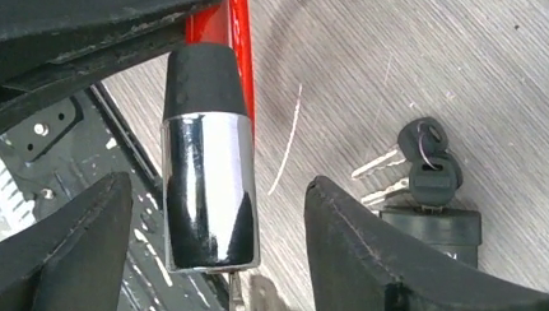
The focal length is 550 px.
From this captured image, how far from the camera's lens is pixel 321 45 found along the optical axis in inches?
14.70

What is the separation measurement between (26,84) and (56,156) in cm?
32.3

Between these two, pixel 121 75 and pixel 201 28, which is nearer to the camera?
pixel 201 28

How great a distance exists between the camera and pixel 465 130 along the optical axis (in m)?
0.34

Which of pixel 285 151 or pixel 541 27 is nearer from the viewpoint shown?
pixel 541 27

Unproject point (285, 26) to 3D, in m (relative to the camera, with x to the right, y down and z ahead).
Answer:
(0.007, -0.090, 0.381)

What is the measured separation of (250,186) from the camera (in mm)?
141

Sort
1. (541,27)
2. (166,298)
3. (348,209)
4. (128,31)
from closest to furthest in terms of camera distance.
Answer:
1. (348,209)
2. (128,31)
3. (541,27)
4. (166,298)

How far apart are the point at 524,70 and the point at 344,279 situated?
27.6 cm

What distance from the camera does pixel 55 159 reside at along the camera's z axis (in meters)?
0.44

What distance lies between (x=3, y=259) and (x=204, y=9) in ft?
0.31

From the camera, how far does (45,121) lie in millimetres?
434

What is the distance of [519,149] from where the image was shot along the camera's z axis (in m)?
0.34

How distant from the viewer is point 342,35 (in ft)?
1.21

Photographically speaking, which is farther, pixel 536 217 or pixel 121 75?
pixel 121 75

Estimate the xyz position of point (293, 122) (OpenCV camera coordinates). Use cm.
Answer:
(1.2, -2.3, 38.0)

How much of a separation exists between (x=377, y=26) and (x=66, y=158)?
0.26 m

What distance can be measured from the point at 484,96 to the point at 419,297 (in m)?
0.30

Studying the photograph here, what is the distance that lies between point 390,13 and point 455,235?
14.3 cm

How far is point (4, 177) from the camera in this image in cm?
45.5

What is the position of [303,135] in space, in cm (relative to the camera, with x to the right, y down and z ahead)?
(1.9, -1.4, 37.8)

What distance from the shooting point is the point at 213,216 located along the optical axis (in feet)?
0.45

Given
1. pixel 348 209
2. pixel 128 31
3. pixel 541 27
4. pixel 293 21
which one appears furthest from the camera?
pixel 293 21
